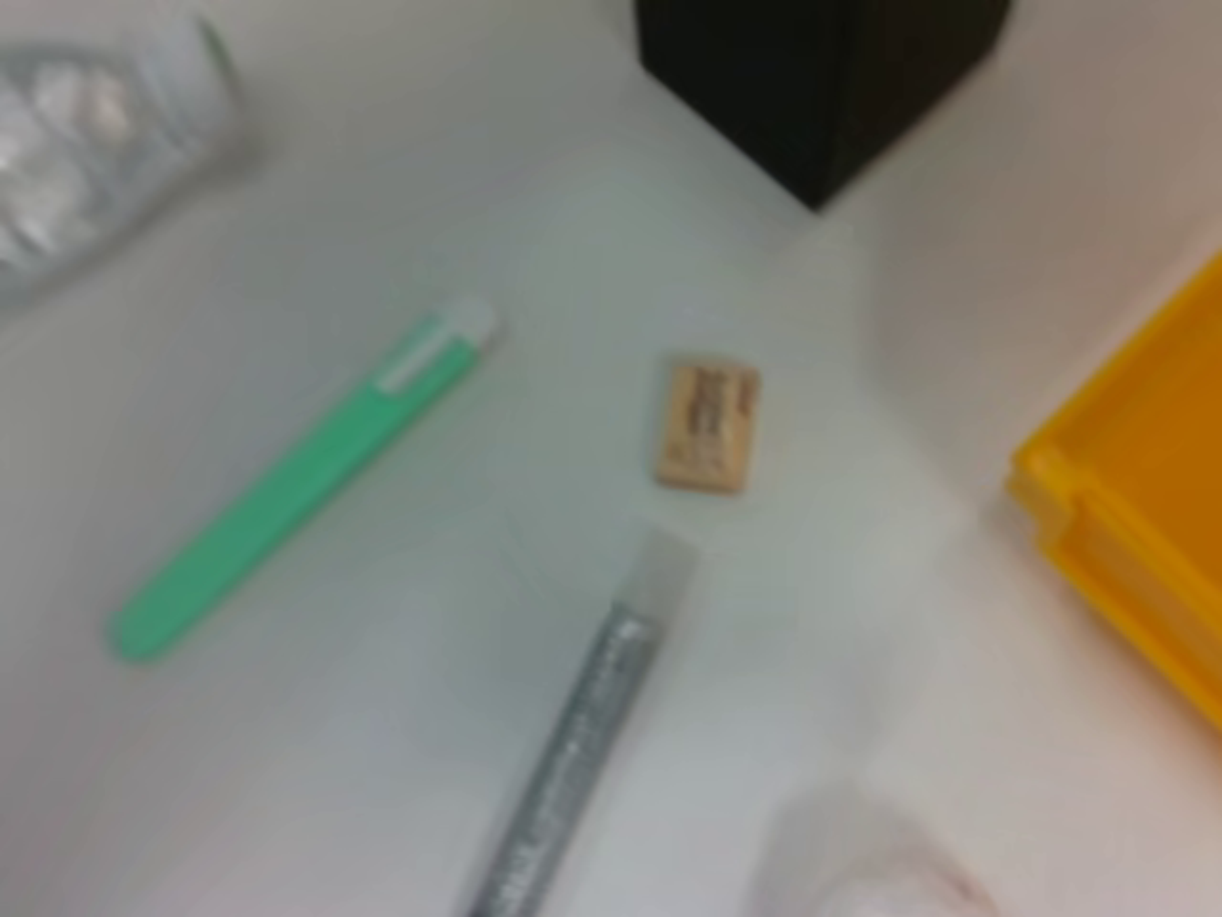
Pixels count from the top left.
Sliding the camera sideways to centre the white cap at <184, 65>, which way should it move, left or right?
left
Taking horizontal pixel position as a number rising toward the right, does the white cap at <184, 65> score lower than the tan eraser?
yes
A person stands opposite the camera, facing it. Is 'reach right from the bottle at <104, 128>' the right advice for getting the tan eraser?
no
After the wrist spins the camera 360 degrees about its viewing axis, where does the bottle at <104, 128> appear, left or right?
left
